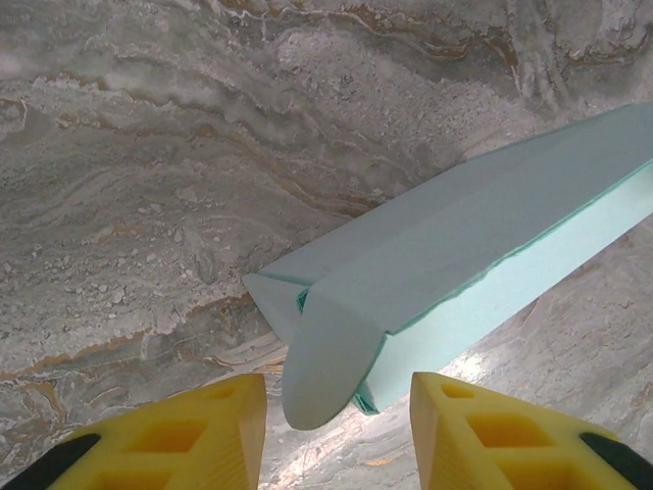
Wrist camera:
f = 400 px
* **further back: the spot at (123, 143) or the spot at (517, 433):** the spot at (123, 143)
* **the spot at (310, 129) → the spot at (118, 59) length:** 10.0cm
* **estimated 3D distance, the spot at (227, 302) to the spot at (234, 435):** 13.7cm
* **viewer distance to the spot at (118, 59):** 19.2cm
* **the spot at (234, 435) depth value:** 6.9cm
* **more distant of the spot at (227, 302) / the spot at (609, 340):** the spot at (609, 340)
* **the spot at (609, 340) / the spot at (517, 433) distance:** 27.2cm
